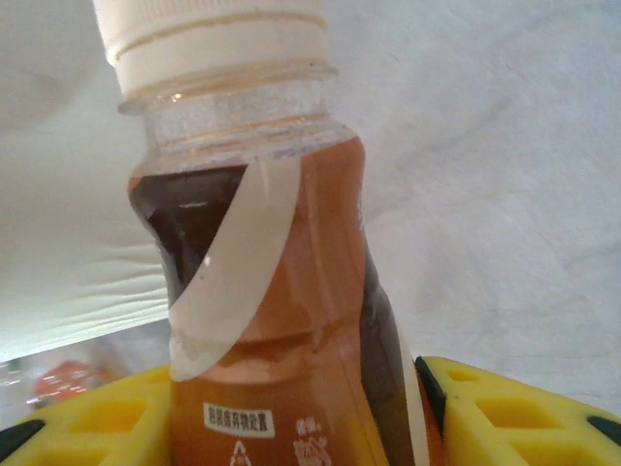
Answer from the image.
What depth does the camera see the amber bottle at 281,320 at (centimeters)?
6.0
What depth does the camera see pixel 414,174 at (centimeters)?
30.7
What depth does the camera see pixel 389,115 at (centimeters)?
31.9
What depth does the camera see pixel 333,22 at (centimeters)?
34.5
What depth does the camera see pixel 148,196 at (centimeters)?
6.3
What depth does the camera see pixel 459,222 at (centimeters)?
29.2
